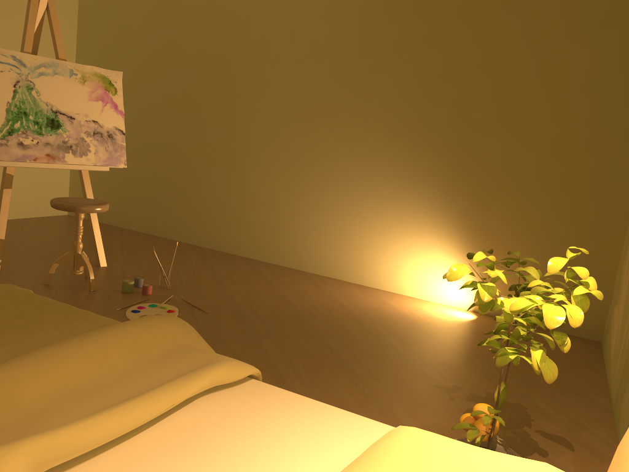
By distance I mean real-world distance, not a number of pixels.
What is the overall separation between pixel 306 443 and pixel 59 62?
3.42 m

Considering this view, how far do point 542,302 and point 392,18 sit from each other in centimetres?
343

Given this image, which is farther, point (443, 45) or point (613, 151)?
point (443, 45)

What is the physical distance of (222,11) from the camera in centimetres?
481

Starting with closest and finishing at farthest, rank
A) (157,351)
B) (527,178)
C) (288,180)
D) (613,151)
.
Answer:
1. (157,351)
2. (613,151)
3. (527,178)
4. (288,180)

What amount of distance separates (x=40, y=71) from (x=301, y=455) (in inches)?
133

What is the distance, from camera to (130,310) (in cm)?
321

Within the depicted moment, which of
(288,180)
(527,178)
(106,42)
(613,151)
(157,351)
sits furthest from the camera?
(106,42)

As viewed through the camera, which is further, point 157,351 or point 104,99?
point 104,99

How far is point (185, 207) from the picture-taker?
205 inches

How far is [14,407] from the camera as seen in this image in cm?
124

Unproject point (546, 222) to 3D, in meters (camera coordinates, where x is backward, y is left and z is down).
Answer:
(-3.87, -1.65, -0.10)

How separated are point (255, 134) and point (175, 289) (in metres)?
1.70

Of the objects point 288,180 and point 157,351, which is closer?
point 157,351

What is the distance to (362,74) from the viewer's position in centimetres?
433

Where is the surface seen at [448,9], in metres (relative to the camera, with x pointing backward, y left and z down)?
(-4.00, -0.99, -1.66)

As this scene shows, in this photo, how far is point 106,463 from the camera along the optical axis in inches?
45.9

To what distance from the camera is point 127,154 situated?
5.44m

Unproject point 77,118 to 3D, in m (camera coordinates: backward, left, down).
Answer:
(-3.84, 1.67, -0.82)

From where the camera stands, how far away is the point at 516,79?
386cm

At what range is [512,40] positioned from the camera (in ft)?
12.6

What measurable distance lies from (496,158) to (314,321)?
5.92ft

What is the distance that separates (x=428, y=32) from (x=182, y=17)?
2309mm
